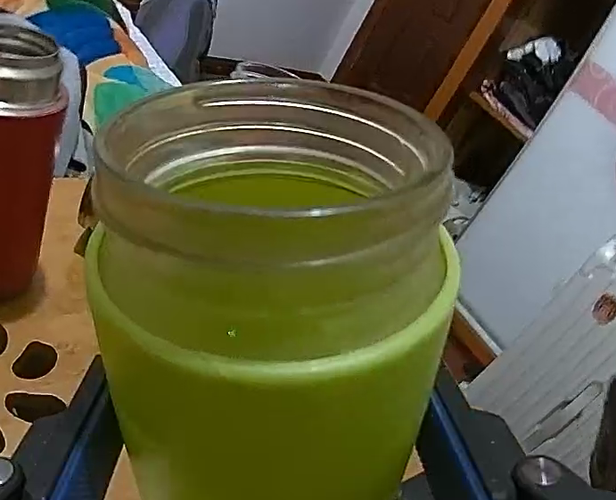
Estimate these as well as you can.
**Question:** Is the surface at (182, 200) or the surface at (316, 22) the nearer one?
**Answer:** The surface at (182, 200)

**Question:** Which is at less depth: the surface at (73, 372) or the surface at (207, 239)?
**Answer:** The surface at (207, 239)

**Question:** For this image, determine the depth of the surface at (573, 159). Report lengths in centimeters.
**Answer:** 131.4 cm

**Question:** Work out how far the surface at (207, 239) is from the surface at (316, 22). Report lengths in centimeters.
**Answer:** 258.6 cm

